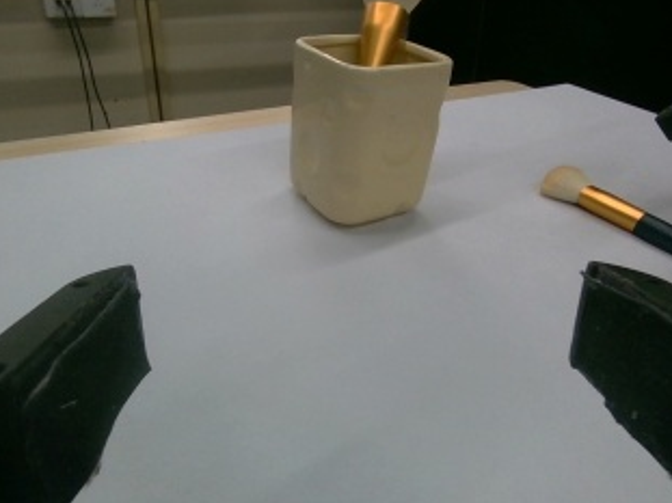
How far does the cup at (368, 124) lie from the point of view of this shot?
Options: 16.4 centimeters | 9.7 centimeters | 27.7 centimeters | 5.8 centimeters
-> 27.7 centimeters
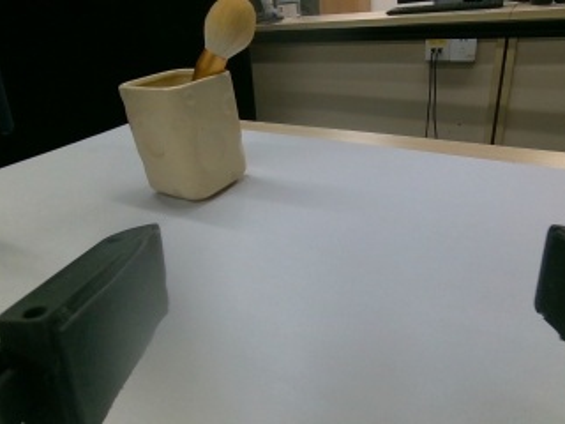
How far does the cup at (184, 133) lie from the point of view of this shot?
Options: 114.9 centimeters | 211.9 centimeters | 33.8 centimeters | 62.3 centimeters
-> 33.8 centimeters
